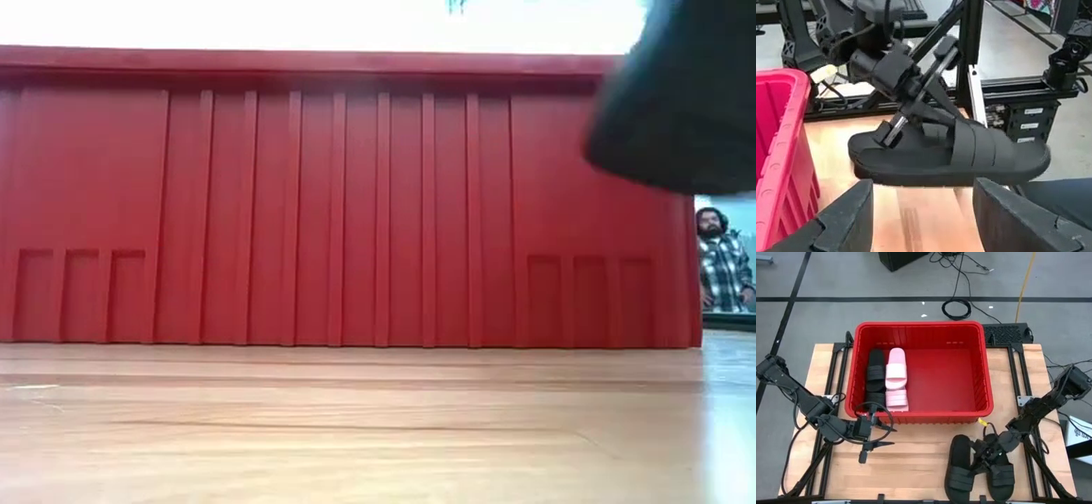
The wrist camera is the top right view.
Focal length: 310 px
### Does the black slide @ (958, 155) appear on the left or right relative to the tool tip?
right

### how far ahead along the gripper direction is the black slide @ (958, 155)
25.7 cm

